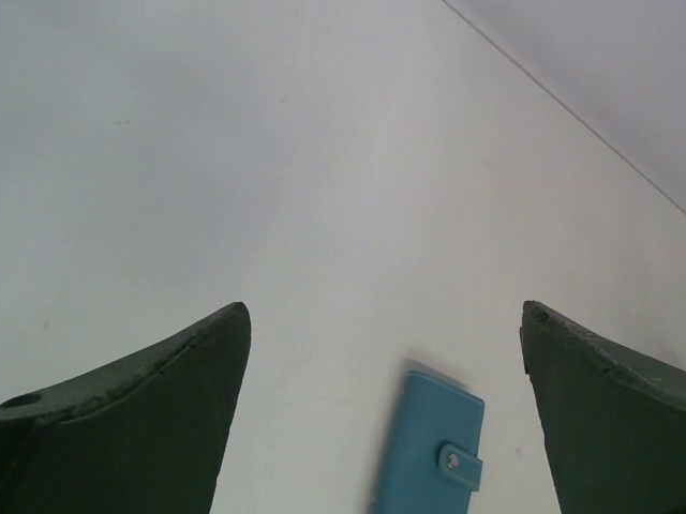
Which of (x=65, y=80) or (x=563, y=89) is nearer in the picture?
(x=65, y=80)

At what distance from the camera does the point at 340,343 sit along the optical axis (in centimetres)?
32.7

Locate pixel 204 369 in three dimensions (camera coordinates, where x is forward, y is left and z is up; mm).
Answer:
(116, 33, -28)

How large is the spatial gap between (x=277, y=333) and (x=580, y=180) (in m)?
0.443

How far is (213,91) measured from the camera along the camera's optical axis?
0.339 metres

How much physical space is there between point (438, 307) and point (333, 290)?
0.323ft

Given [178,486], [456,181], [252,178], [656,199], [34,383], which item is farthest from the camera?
[656,199]

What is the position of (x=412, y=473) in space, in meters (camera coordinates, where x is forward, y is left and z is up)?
(0.309, -0.048, -0.148)

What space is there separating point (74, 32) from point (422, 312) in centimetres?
30.4

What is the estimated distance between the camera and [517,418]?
386mm

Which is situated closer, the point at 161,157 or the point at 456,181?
the point at 161,157

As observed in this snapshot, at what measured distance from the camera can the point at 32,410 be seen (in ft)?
0.226

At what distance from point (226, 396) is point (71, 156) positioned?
0.713 feet

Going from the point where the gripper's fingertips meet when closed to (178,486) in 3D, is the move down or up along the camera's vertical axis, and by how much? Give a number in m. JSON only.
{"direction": "down", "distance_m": 0.032}

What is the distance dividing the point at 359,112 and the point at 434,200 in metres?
0.102

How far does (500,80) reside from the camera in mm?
525

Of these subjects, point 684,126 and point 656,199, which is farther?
point 656,199

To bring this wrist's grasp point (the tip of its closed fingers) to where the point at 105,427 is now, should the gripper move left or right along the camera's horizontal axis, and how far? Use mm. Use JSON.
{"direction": "left", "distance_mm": 52}

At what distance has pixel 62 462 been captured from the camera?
69mm

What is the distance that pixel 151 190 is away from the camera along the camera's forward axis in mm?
297

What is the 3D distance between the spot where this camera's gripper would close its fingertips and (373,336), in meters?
0.198

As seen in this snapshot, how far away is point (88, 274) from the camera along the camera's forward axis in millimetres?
267

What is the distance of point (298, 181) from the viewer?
35.0cm

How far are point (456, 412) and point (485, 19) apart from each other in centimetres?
44.7

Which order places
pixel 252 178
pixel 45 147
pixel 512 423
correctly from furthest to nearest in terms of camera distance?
pixel 512 423 → pixel 252 178 → pixel 45 147

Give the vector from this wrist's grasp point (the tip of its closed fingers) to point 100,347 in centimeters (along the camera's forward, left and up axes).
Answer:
(11.0, 14.3, -3.0)

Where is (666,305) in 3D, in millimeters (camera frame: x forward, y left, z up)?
(568, -429, -65)
